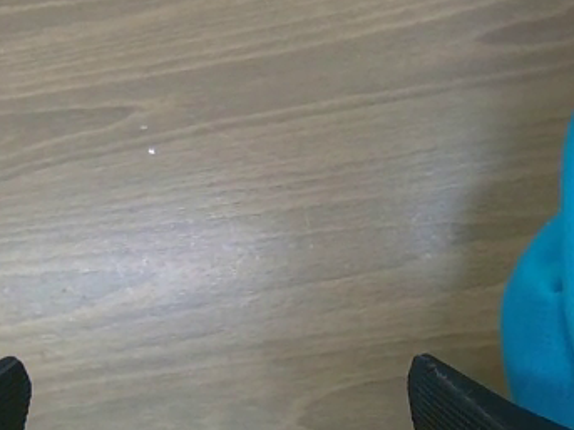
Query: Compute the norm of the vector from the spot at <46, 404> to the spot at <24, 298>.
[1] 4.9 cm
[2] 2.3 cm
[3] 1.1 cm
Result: [1]
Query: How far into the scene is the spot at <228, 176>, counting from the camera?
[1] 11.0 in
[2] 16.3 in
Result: [1]
